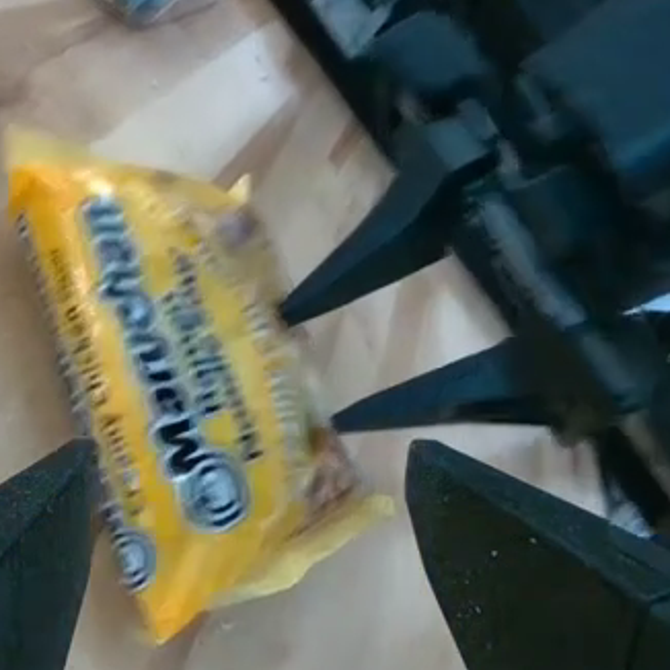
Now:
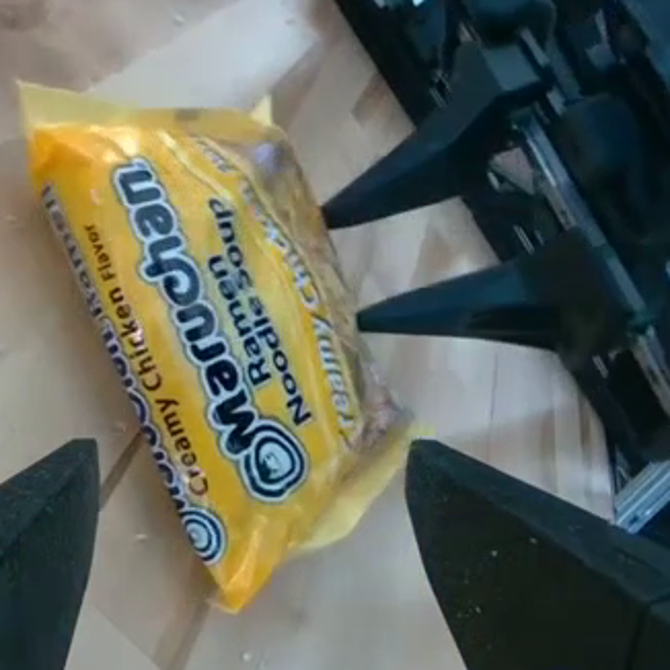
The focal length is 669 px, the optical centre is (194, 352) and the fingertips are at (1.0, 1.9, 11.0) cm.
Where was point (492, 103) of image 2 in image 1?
[442, 182]
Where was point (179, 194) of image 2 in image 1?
[143, 235]
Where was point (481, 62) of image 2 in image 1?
[424, 141]
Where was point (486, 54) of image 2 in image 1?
[427, 131]
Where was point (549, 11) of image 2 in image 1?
[492, 80]
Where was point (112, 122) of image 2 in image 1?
[85, 166]
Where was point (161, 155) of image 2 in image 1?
[130, 200]
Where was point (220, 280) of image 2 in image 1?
[176, 314]
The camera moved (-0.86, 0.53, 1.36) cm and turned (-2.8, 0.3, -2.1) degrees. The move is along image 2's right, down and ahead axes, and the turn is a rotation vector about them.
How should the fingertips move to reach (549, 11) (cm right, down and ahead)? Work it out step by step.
In image 1: (492, 80)
Lens distortion: small
Corrected for the turn = (492, 80) rotated by (2.8, -0.3, 2.1) degrees = (505, 53)
Disparity in x = 505 − 549 = -44 px
Pixels from centre = 505 − 194 = 311 px
Depth = (focal length × move right − pixels from centre × move ahead) ÷ disparity = (669 × (-0.86) − 311 × 1.36) ÷ (-44) = (-575.34 − 422.96) ÷ (-44) = -998.3 ÷ (-44) = 22.7 cm
Right of the camera ≈ 12.2 cm
Down from the camera ≈ -11.7 cm
From the fingertips = (right, down, depth) − fingertips = (12.2, -11.7, 22.7) − (1.0, 1.9, 11.0) = (11.2, -13.6, 11.7) cm
Between the fingers? no
